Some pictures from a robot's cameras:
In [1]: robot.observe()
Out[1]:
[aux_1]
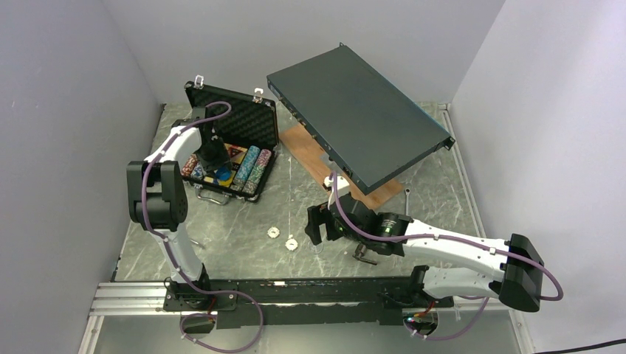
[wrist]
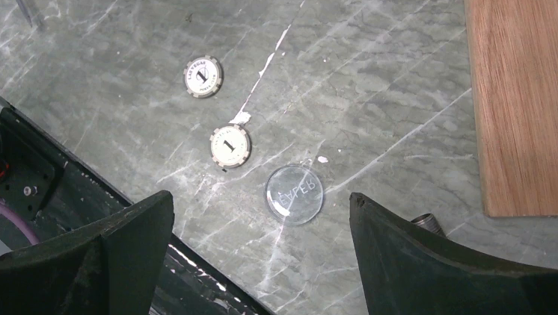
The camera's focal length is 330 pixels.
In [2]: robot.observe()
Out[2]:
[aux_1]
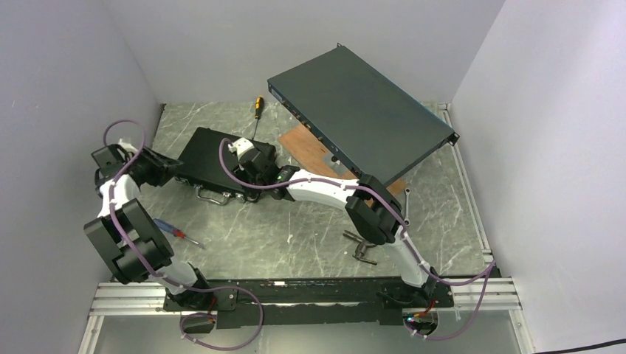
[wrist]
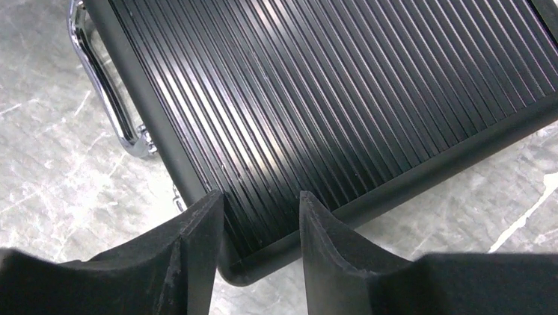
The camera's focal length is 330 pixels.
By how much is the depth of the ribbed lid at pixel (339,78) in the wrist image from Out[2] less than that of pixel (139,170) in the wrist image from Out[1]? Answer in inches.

6.3 inches

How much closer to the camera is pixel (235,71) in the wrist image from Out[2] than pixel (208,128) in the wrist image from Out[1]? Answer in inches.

5.5 inches

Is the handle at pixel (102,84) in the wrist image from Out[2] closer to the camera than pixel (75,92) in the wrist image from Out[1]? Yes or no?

yes

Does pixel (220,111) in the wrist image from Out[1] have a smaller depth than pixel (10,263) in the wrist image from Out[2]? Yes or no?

no

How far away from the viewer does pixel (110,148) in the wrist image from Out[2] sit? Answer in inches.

about 8.8 inches

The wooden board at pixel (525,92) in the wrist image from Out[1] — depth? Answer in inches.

about 8.7 inches

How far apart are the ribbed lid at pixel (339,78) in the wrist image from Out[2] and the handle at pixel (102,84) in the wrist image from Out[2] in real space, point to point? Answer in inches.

about 6.4 inches

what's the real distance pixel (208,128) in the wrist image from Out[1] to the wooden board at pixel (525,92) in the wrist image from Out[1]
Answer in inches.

about 9.6 inches

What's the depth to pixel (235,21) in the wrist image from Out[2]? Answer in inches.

about 6.3 inches

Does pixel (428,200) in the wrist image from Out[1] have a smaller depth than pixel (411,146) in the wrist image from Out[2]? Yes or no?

no

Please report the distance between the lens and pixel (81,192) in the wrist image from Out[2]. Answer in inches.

about 8.8 inches

